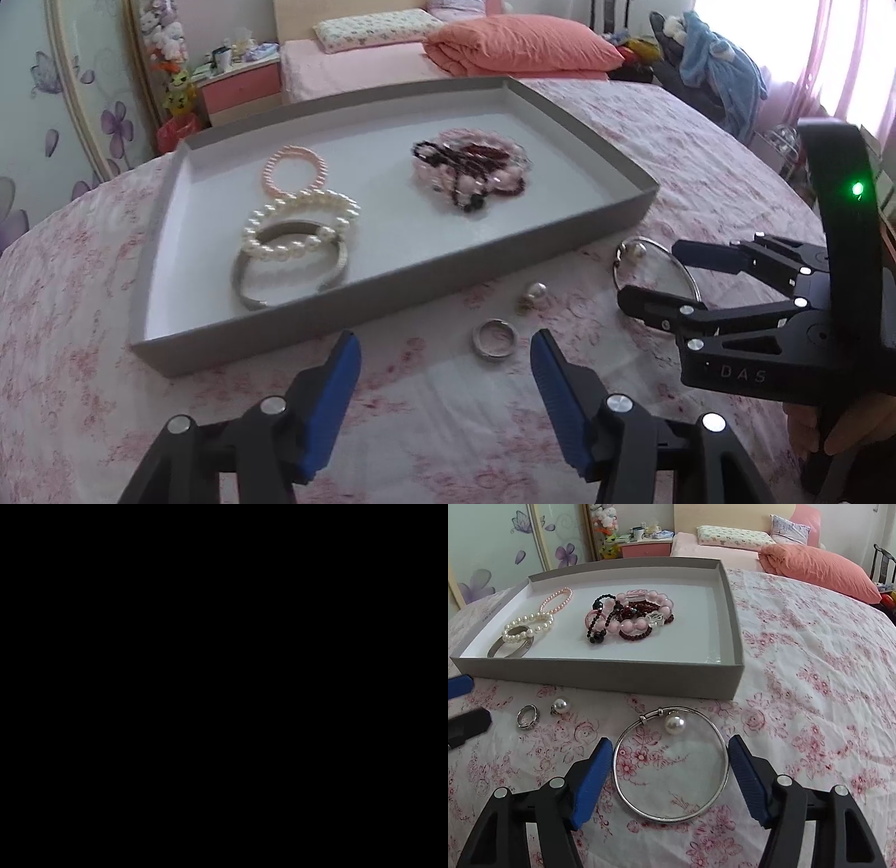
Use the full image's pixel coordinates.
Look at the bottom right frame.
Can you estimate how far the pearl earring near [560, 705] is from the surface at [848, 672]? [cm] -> 26.2 centimeters
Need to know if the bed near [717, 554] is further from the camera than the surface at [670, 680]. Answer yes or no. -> yes
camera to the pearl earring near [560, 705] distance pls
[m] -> 0.136 meters
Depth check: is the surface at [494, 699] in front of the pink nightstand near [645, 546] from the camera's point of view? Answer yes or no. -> yes
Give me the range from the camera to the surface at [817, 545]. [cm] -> 139.4 centimeters
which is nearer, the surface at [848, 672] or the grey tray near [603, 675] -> the grey tray near [603, 675]
